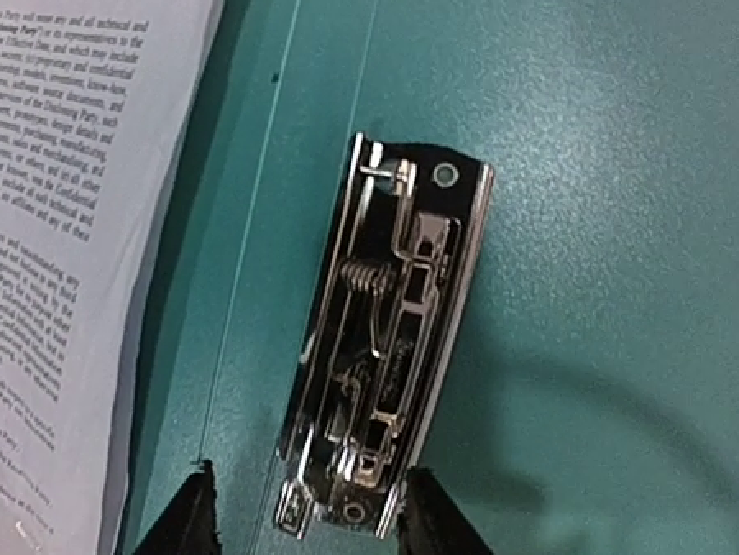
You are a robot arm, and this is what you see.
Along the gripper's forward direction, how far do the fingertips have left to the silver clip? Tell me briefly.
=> 0.036 m along the approach axis.
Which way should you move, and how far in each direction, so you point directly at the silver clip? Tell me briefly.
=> Just 0.019 m to the right and 0.009 m up.
